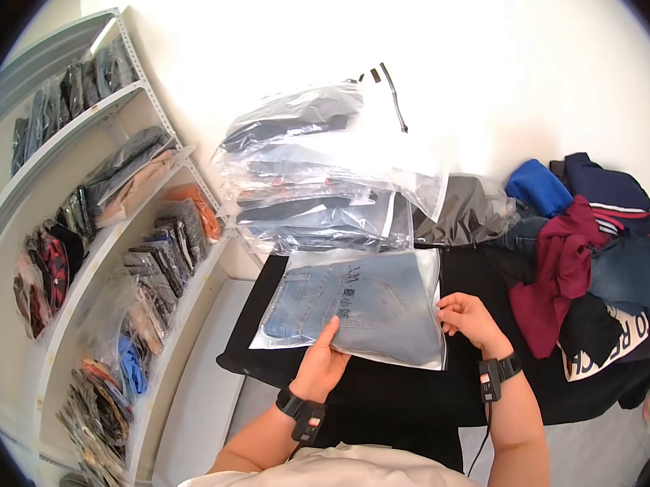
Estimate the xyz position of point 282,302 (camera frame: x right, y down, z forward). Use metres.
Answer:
(-0.086, 0.118, 0.489)

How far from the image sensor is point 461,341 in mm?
444

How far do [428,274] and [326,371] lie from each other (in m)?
0.28

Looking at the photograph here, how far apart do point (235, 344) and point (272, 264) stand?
224 mm

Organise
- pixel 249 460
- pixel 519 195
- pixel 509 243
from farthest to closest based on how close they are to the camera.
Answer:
pixel 519 195
pixel 509 243
pixel 249 460

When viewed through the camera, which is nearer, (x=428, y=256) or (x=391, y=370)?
(x=391, y=370)

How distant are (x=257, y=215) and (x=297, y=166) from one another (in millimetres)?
172

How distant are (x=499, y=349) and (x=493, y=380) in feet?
0.20

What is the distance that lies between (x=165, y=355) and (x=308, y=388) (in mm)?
675

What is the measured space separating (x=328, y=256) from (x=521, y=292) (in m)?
0.45

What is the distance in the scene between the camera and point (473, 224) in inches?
19.47

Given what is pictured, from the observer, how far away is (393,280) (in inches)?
19.02

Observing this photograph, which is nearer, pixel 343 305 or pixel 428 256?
pixel 343 305

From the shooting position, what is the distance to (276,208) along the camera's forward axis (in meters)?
0.54

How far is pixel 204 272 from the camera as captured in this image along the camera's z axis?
933mm

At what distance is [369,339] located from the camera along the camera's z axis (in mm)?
391

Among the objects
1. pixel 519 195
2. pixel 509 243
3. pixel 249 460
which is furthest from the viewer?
pixel 519 195

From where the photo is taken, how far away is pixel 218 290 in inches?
58.87

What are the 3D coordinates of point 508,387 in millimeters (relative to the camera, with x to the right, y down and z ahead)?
(277, 218, 255)

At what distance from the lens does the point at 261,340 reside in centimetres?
44.1

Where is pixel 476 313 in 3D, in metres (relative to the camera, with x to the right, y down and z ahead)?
(0.253, 0.115, 0.349)

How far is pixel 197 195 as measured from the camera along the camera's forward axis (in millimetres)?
950
